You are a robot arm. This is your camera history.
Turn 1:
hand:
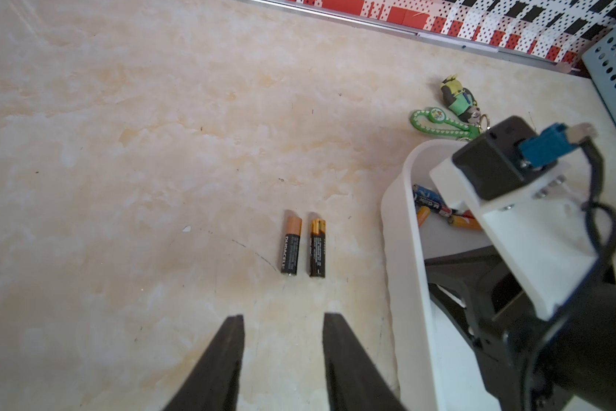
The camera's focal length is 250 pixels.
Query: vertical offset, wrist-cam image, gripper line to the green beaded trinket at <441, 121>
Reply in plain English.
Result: Viewed through the wrist-mounted camera, the green beaded trinket at <441, 121> is displaced vertically from the gripper's boresight by 1.4 centimetres up.
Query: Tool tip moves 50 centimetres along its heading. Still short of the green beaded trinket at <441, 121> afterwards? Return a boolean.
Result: false
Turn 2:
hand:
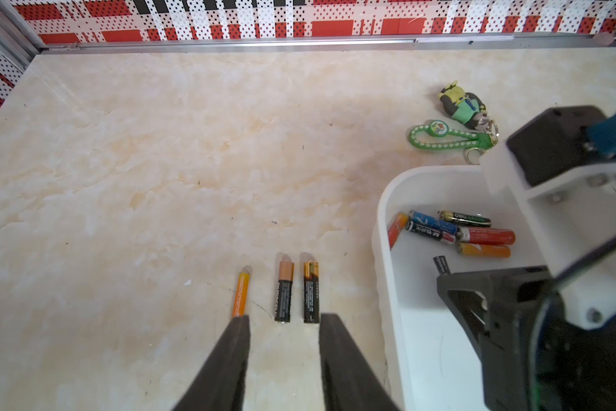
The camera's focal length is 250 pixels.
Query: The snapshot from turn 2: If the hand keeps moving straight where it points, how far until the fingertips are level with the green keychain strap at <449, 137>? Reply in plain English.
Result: The gripper's remaining advance to be level with the green keychain strap at <449, 137> is 23.3 centimetres.
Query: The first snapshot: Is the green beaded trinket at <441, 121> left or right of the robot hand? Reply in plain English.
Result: With respect to the fingers, the green beaded trinket at <441, 121> is located on the right.
